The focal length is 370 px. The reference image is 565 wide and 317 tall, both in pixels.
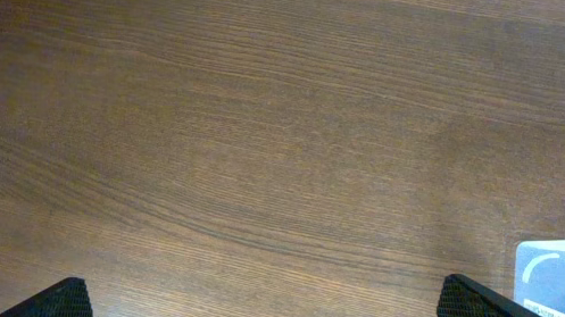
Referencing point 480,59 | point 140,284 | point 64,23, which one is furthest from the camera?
point 64,23

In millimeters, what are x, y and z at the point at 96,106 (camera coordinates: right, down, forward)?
(-196, -55, 378)

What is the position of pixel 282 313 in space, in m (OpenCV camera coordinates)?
(0.000, 0.142, 0.335)

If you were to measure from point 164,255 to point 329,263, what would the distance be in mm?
157

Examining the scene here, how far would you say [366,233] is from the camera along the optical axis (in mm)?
344

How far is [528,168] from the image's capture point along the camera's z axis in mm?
349

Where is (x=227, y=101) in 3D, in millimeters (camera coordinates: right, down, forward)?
(-56, -57, 372)

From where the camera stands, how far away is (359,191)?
1.153 ft

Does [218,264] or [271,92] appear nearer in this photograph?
[218,264]

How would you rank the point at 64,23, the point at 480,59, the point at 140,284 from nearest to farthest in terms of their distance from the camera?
the point at 140,284 → the point at 480,59 → the point at 64,23

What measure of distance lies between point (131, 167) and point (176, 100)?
82mm

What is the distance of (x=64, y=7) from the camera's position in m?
0.401

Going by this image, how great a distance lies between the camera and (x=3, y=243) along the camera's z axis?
14.05 inches

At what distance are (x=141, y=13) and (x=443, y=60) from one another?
31.8 centimetres

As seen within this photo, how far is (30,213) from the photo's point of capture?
36.1 cm

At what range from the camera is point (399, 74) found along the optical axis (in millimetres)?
370

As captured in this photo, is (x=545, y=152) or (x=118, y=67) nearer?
(x=545, y=152)

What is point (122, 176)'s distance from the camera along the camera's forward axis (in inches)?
14.31

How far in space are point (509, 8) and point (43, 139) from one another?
1.619 ft

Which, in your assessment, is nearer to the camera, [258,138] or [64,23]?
[258,138]

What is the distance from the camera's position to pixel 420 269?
337mm

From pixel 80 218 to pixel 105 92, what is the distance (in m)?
0.132

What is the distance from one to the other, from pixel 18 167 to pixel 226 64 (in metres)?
0.242
